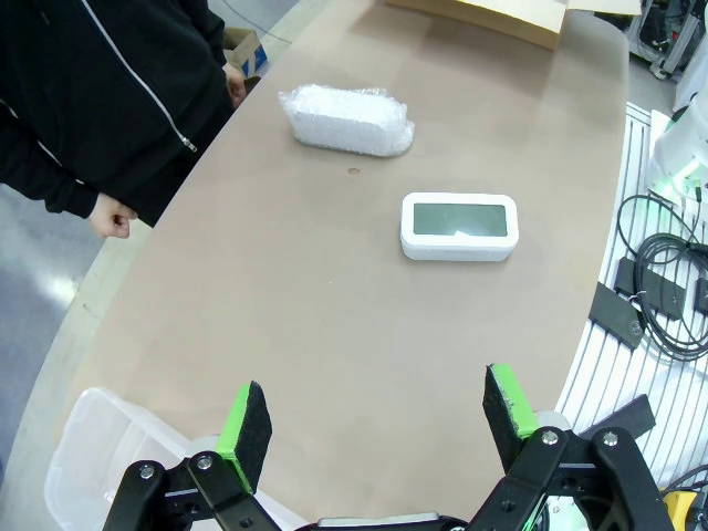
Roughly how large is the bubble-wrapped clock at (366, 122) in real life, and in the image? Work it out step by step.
Physical span ≈ 17.2 cm
Edges: (287, 116), (414, 126)
Span in the image = √((414 - 287)² + (126 - 116)²) = 127 px
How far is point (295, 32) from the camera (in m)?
2.018
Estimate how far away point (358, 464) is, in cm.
41.5
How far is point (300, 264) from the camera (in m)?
0.503
